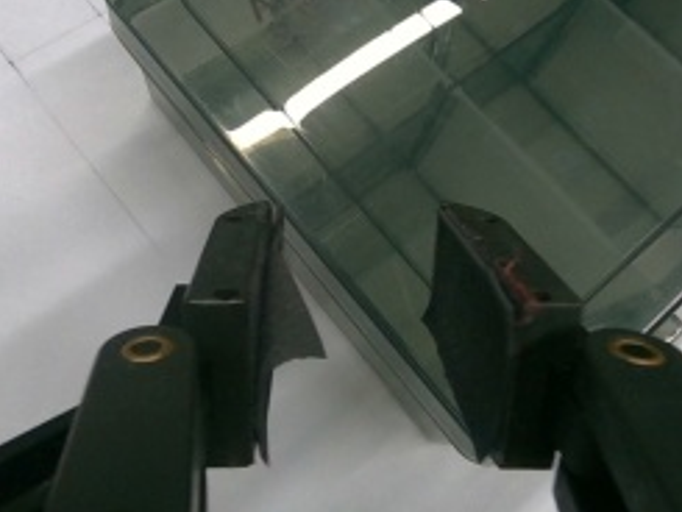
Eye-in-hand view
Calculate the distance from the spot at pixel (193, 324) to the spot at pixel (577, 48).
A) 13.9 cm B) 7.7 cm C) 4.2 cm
A
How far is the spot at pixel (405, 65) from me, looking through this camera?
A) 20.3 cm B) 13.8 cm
B
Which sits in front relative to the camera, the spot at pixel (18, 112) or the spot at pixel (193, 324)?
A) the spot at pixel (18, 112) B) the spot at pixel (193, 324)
B
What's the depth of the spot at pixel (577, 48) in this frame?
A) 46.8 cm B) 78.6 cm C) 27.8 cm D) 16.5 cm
D
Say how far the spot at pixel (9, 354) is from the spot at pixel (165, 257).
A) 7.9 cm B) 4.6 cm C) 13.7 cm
B
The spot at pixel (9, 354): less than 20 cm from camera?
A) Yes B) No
A
